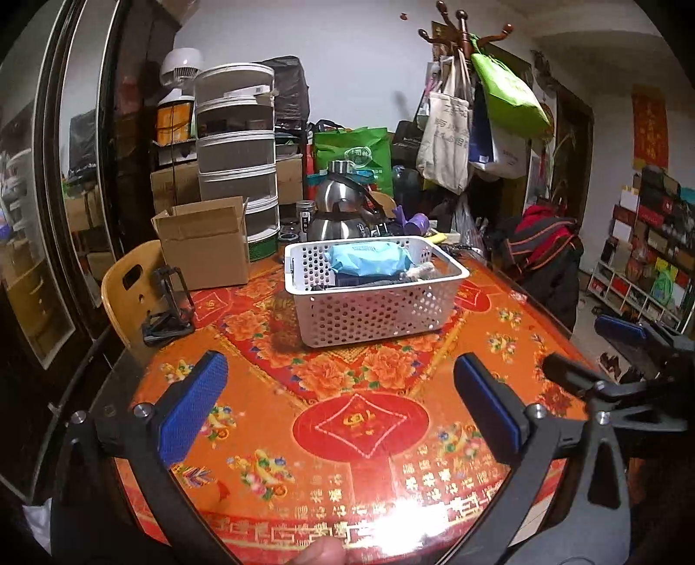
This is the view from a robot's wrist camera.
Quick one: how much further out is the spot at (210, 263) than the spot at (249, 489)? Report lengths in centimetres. 36.3
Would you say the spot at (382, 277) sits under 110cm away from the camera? Yes
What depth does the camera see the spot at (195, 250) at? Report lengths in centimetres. 55.6
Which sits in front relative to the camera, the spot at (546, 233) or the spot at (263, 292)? spot at (263, 292)
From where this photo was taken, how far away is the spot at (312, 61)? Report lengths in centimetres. 118.0
